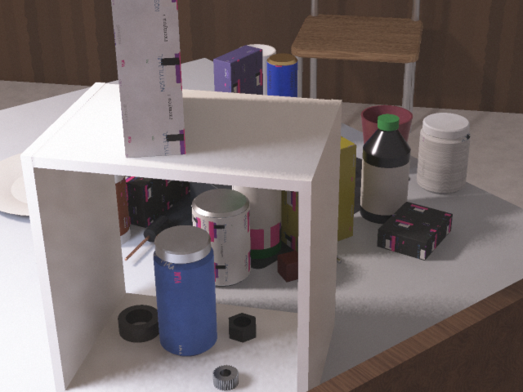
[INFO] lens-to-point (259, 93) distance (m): 1.52
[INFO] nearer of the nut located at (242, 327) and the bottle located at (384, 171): nut
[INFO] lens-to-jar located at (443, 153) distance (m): 1.38
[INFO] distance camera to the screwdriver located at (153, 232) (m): 1.29
